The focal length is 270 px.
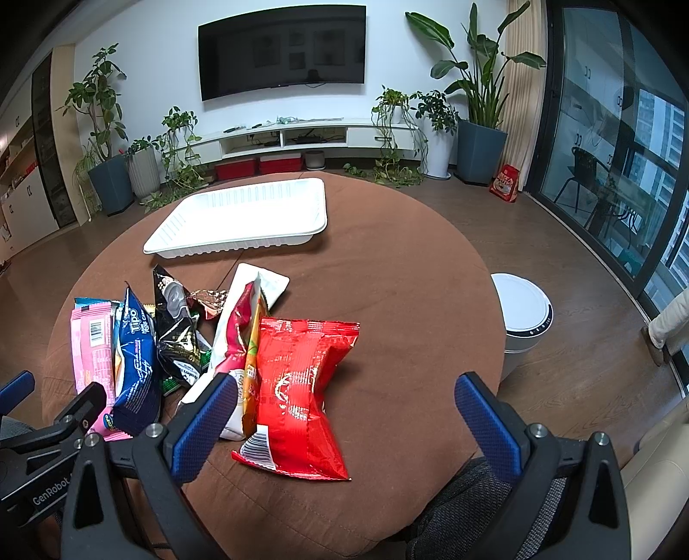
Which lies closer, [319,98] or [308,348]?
[308,348]

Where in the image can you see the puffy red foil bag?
[302, 401]

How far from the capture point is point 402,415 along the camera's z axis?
0.174 meters

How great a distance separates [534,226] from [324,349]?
219.5 centimetres

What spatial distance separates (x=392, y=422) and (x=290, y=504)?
0.090m

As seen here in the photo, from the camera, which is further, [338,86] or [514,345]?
[338,86]

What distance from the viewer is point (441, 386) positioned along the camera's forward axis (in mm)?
190

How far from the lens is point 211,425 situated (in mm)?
76

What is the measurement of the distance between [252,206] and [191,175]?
1.828 m

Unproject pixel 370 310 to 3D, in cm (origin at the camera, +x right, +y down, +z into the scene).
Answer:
(2.4, 1.3, 25.4)

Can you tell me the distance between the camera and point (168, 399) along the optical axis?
17.5 cm

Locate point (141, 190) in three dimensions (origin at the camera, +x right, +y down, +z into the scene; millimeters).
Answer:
(-1781, -933, 1674)

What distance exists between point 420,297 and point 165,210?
55.7 cm

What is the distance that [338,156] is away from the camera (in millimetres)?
2113

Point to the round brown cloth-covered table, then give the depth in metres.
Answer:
[388, 276], 0.291 metres

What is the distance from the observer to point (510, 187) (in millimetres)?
1895

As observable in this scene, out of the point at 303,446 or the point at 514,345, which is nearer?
the point at 303,446

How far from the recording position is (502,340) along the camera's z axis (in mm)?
219

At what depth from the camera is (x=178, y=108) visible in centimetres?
145.4
